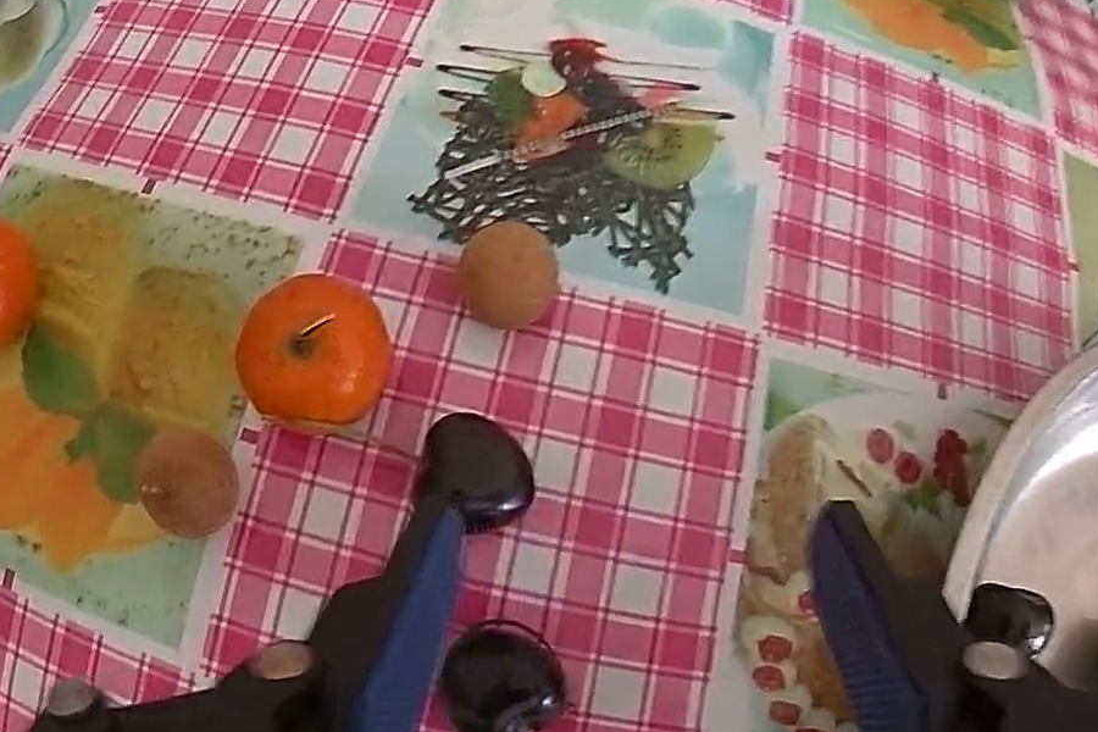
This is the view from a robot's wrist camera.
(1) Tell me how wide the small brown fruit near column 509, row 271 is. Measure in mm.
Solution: Roughly 25 mm.
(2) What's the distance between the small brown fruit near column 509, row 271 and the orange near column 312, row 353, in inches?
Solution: My estimate is 2.0 in.
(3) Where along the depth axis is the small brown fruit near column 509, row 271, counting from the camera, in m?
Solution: Estimated at 0.180 m.
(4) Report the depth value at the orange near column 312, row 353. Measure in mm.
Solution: It's roughly 154 mm from the lens.
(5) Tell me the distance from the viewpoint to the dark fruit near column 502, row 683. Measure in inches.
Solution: 5.7 in from the camera.
